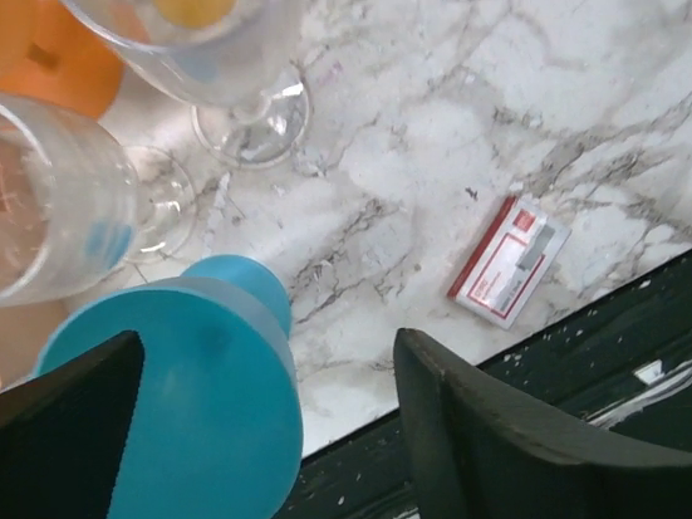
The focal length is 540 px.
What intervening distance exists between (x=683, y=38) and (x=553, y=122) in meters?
0.087

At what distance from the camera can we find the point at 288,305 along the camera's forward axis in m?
0.318

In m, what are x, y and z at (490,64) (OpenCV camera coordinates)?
(0.081, -0.111, 0.321)

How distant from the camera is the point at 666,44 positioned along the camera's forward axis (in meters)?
0.330

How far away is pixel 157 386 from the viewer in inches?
7.55

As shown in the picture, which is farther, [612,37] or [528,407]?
[612,37]

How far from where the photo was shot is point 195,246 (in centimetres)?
31.4

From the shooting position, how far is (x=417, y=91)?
1.045ft

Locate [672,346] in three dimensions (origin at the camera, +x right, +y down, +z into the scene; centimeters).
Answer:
(19.7, 5.3, 34.7)

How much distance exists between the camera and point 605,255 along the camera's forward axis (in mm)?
338

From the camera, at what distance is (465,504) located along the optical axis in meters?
0.095

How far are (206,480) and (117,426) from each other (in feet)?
0.223

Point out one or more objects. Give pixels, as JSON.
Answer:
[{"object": "blue glass", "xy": [183, 430]}]

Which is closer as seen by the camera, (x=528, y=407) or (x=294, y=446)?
(x=528, y=407)

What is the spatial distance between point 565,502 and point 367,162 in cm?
27.1

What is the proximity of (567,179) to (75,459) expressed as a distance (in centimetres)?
30.7

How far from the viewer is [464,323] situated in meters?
0.334

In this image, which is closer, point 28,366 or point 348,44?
point 28,366
